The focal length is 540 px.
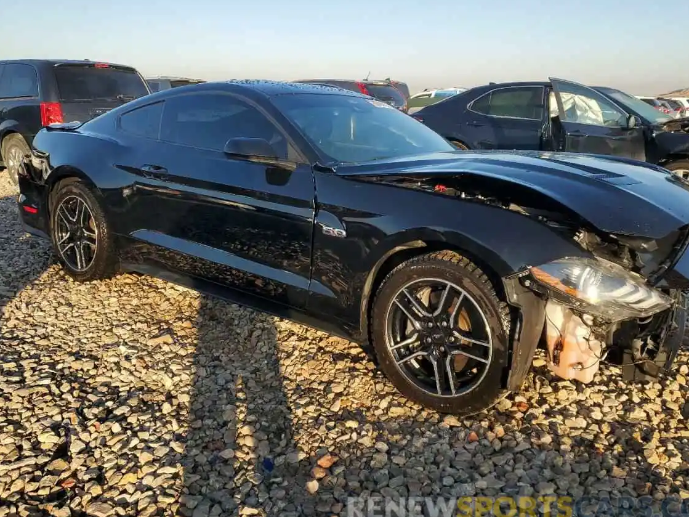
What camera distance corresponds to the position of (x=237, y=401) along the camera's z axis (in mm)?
2770

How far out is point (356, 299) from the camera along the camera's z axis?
9.10 feet

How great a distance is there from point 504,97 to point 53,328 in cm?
576

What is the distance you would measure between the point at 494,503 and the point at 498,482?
12 cm

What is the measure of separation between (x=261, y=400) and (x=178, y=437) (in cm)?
45

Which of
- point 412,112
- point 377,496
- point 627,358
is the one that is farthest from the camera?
point 412,112

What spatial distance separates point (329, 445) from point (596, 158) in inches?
89.7

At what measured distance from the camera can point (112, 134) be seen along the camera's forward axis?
13.0 feet

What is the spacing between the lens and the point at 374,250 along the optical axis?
2673 millimetres

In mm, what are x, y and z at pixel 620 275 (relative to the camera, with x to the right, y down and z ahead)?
(1148, 69, 2227)

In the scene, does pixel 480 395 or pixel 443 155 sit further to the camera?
pixel 443 155

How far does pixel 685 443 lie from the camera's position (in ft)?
7.89

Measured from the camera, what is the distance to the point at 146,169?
3.63 m

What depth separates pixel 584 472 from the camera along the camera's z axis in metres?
2.25

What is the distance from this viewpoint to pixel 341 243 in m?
2.77

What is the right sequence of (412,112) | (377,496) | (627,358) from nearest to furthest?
(377,496), (627,358), (412,112)

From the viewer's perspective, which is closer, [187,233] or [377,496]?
[377,496]

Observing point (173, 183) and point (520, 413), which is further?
point (173, 183)

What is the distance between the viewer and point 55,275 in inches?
175

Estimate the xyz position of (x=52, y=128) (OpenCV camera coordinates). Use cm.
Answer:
(-240, -107, 449)

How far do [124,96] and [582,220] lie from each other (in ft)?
24.1

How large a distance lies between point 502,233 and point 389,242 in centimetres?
55

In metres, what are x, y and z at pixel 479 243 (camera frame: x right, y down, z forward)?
(0.59, -0.07, 2.36)
